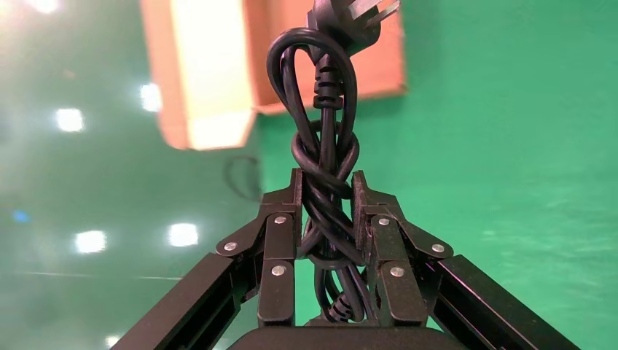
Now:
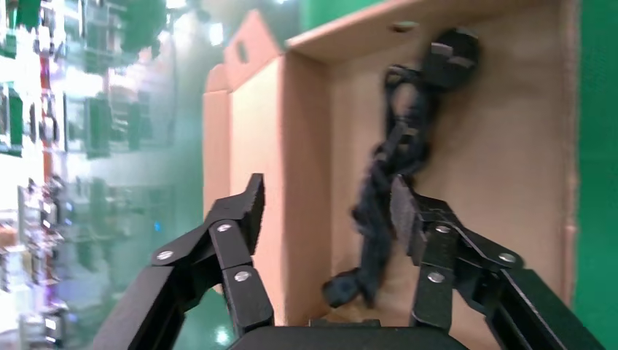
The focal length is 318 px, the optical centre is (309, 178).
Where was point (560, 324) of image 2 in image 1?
on the gripper
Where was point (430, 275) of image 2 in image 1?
on the gripper
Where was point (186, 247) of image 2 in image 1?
on the gripper
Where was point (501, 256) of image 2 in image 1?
on the gripper
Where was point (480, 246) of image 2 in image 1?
on the gripper
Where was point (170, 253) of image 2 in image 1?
on the gripper
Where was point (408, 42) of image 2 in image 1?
out of view
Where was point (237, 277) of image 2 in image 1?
on the gripper
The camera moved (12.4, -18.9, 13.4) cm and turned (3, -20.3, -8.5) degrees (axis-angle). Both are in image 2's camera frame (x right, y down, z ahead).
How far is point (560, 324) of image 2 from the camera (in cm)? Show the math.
In image 1: it moves with the camera, so can't triangulate
Depth by eye ~ 8.0 cm
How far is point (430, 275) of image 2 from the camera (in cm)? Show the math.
In image 1: it moves with the camera, so can't triangulate
Depth by eye ~ 9.4 cm
